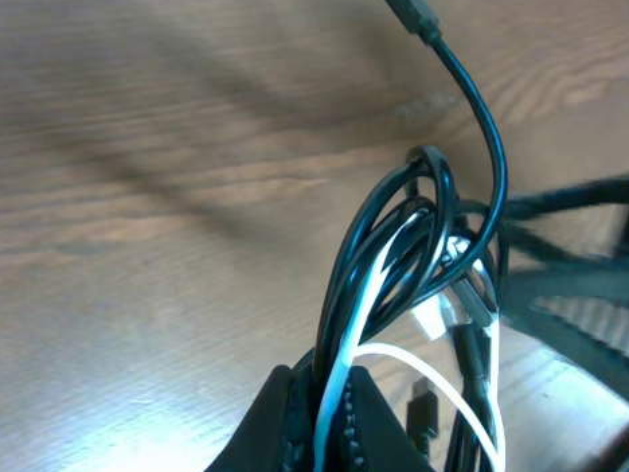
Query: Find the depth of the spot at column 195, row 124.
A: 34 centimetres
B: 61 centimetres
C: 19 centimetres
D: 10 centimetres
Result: A
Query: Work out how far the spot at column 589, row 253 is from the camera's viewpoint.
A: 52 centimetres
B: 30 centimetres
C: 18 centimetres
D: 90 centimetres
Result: A
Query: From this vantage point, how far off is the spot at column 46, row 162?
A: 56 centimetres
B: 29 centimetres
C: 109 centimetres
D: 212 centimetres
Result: B
